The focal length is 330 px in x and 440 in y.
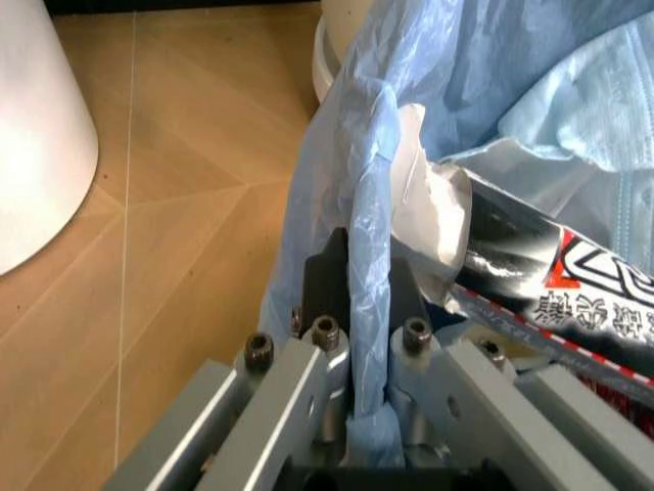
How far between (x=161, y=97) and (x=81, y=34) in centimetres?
24.5

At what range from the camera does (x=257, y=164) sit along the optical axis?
61.1cm

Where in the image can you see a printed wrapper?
(553,266)

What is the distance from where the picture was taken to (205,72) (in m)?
0.70

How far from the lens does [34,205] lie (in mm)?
454

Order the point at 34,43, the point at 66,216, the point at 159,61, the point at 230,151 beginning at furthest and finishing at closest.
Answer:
the point at 159,61, the point at 230,151, the point at 66,216, the point at 34,43

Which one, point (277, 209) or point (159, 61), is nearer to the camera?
point (277, 209)

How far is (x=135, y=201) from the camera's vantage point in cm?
54.9

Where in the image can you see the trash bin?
(511, 83)

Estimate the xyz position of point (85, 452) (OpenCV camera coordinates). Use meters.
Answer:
(-0.283, 0.182, 0.391)

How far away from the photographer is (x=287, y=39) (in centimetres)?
78.4

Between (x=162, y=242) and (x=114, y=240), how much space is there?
0.07m

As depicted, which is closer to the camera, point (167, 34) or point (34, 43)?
point (34, 43)

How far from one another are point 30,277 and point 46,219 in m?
0.07

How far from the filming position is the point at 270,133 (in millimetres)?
647

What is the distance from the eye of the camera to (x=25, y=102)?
16.00 inches

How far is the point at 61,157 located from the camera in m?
0.47

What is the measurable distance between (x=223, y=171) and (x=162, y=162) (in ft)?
0.35

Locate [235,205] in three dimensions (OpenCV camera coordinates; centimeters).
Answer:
(-15.1, -5.4, 56.6)
